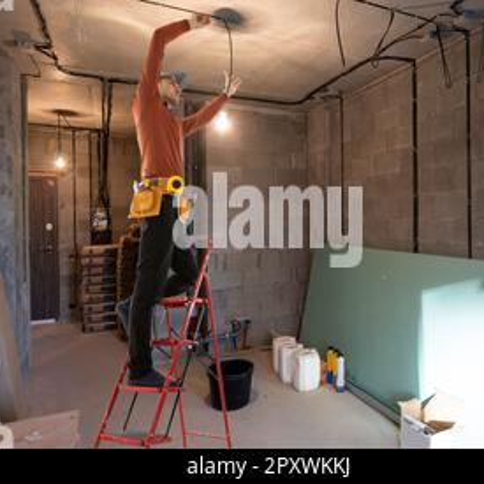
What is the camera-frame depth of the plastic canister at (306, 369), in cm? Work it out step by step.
Edges: (309, 347), (305, 392)
Physical size across the line of sight ≈ 37.1 cm
Apparent size = √((309 - 305)² + (392 - 347)²) = 45 px
Focal length ≈ 390 px
Distance from the camera = focal length × physical size / apparent size = 390 × 37.1 / 45 = 321.5 cm
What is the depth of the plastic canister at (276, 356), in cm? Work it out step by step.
Edges: (294, 336), (273, 370)
Physical size across the line of sight ≈ 36.7 cm
Apparent size = √((294 - 273)² + (370 - 336)²) = 40 px
Distance from the camera = focal length × physical size / apparent size = 390 × 36.7 / 40 = 357.8 cm
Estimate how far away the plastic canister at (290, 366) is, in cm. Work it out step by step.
Edges: (296, 343), (283, 382)
Physical size across the line of sight ≈ 35.8 cm
Apparent size = √((296 - 283)² + (382 - 343)²) = 41 px
Distance from the camera = focal length × physical size / apparent size = 390 × 35.8 / 41 = 340.5 cm
